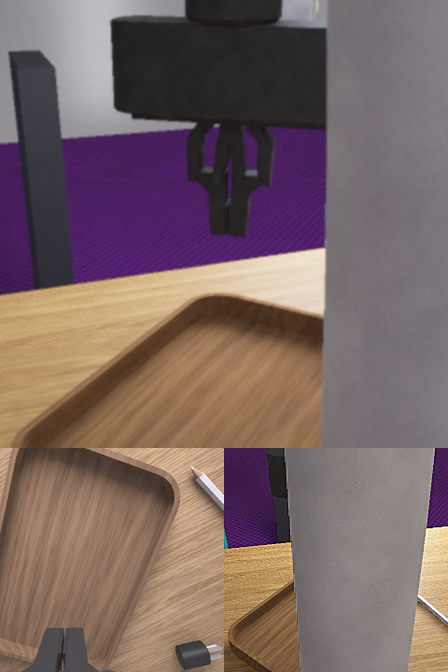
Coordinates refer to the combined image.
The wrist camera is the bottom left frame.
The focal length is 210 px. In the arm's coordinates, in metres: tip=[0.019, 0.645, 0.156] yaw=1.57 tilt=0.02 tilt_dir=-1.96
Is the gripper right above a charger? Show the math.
Charger: at (196, 654)
Going straight down, the gripper lands at: (75, 565)
Error right in the picture ≈ 0.154 m
Error up in the picture ≈ -0.112 m
Picture right, in the arm's axes = (cos(yaw), sin(yaw)) = (cos(1.57), sin(1.57)) = (0.001, 1.000)
Picture up, in the arm's axes = (-sin(yaw), cos(yaw)) = (-1.000, 0.001)
Move = error right × picture right + error up × picture up = 0.154 × (0.001, 1.000) + (-0.112) × (-1.000, 0.001) = (0.112, 0.154) m
New position = tip + move = (0.019, 0.645) + (0.112, 0.154) = (0.131, 0.799) m
Length of the move = √(0.112² + 0.154²) = 0.190 m
Lined up (within 0.02 m)? 0.190 ≥ 0.02, so no
